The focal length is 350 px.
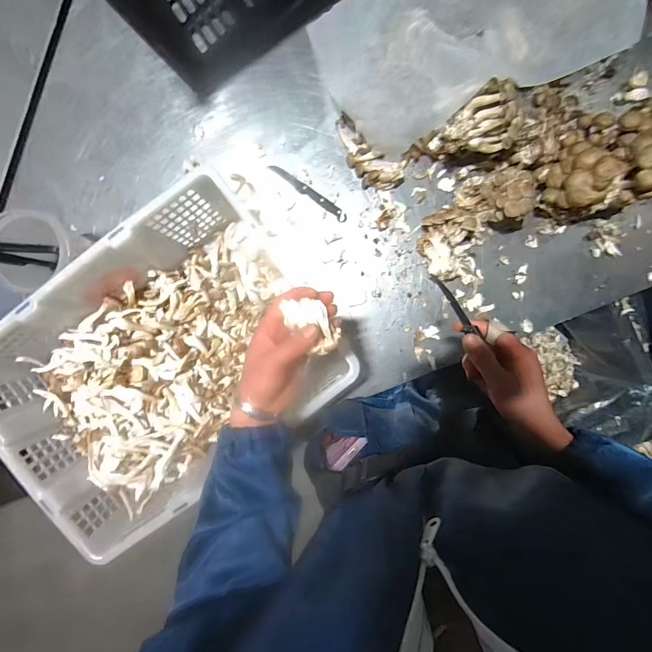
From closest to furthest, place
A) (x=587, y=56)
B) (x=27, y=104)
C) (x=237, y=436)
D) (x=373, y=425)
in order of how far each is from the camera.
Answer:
1. (x=237, y=436)
2. (x=373, y=425)
3. (x=587, y=56)
4. (x=27, y=104)

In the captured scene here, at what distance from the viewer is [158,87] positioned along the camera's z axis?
0.621 metres

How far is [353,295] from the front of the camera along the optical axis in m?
0.626

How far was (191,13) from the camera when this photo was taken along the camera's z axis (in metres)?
0.611

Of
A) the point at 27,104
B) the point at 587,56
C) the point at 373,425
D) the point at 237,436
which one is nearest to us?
the point at 237,436

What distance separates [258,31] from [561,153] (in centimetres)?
56.3

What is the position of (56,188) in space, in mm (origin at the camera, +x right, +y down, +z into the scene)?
(-491, -250, 631)

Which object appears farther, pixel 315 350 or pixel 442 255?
pixel 442 255

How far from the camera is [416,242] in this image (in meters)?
0.612

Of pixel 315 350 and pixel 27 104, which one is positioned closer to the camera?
pixel 315 350

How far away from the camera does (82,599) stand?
130.0cm

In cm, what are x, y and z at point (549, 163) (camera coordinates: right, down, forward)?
(36.7, -26.7, 57.0)

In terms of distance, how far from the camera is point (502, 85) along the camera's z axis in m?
0.509

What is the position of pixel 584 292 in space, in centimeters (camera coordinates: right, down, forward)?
(45.9, -6.0, 61.4)

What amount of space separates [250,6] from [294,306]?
1.949 ft

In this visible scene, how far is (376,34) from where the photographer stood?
1.733ft

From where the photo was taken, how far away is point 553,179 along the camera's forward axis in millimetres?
558

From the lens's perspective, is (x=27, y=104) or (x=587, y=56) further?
(x=27, y=104)

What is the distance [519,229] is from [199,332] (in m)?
0.585

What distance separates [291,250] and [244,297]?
120mm

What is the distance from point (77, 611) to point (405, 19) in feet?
6.542

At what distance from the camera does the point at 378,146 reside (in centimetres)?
58.2

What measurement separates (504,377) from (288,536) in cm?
27.6
